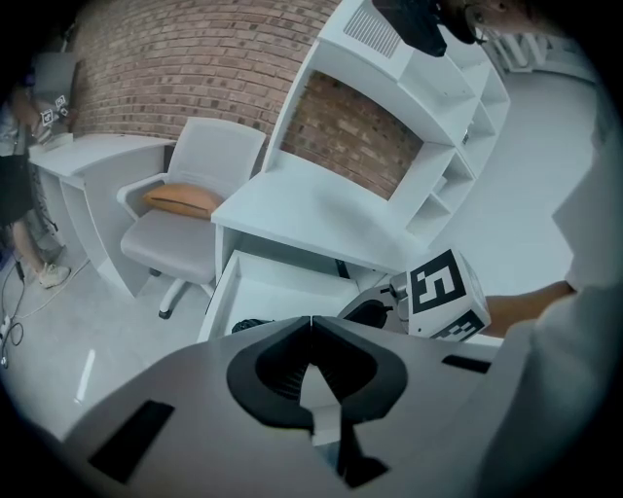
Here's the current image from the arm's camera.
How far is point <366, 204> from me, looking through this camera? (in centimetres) Approximately 74.0 cm.
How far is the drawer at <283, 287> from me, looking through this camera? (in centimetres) Approximately 39.2 cm.
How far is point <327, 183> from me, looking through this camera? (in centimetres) Approximately 70.1 cm.
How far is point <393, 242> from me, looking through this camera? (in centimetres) Approximately 46.7 cm.
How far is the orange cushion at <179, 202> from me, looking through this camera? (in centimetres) Approximately 50.4 cm.
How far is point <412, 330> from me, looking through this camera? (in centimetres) Approximately 10.3 cm.
